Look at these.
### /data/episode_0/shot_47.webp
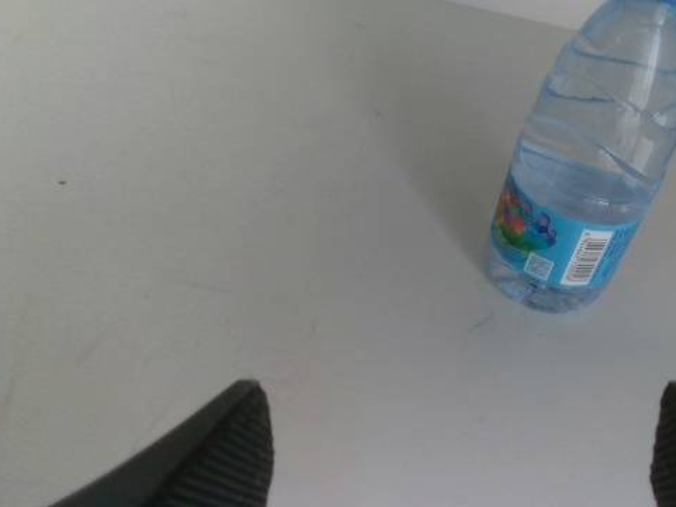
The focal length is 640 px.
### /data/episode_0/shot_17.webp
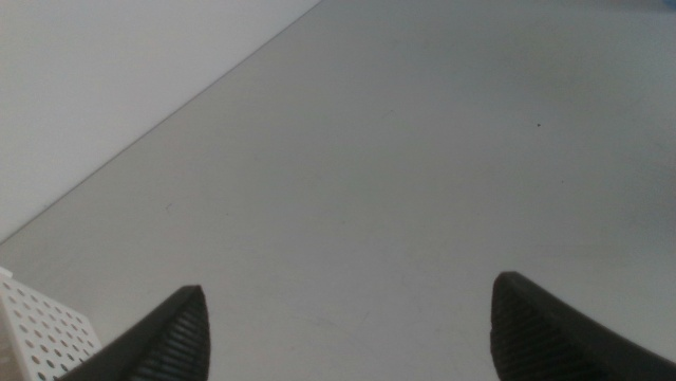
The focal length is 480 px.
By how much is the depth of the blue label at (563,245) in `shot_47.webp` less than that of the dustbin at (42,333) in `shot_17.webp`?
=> 12.8 centimetres
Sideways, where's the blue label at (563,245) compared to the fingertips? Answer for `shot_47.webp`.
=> right 4.9 centimetres
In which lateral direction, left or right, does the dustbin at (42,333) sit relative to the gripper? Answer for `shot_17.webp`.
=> left
